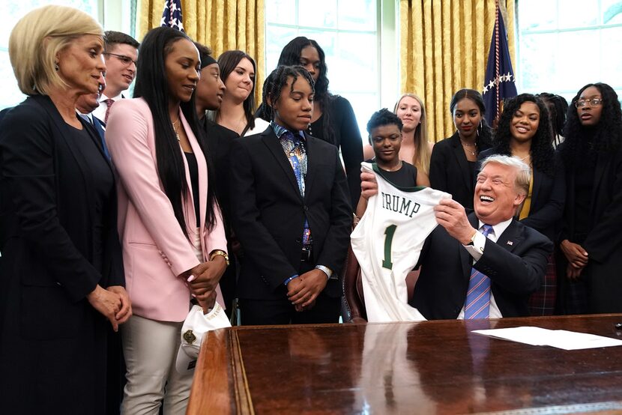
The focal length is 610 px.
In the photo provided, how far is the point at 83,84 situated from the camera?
2.07 meters

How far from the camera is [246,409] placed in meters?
0.98

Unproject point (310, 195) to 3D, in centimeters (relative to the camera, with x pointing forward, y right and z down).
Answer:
(271, 0, -5)

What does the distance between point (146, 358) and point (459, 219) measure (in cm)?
125

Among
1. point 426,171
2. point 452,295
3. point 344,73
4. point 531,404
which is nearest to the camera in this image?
point 531,404

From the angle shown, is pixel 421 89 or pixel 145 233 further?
pixel 421 89

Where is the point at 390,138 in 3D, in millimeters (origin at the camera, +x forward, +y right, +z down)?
(3691, 484, -420)

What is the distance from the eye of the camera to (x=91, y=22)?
2.09 metres

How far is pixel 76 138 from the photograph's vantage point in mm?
2033

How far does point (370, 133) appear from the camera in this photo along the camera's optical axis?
12.6ft

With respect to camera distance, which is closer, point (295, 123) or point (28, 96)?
point (28, 96)

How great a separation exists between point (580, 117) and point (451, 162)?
830mm

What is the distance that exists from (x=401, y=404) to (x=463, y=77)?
21.0 ft

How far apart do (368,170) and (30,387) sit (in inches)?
64.8

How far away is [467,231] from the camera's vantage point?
7.63ft

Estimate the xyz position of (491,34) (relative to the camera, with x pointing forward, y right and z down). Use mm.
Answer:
(6781, 2015, -1931)

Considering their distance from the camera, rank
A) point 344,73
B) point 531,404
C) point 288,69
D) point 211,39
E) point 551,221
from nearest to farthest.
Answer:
point 531,404, point 288,69, point 551,221, point 211,39, point 344,73

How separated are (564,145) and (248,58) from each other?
198 cm

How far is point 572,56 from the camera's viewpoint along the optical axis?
7.30 metres

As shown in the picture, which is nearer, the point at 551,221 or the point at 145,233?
the point at 145,233

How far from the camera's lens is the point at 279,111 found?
2.86 metres

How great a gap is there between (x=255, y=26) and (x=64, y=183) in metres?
4.52

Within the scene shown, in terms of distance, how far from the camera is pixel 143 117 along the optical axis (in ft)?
7.52
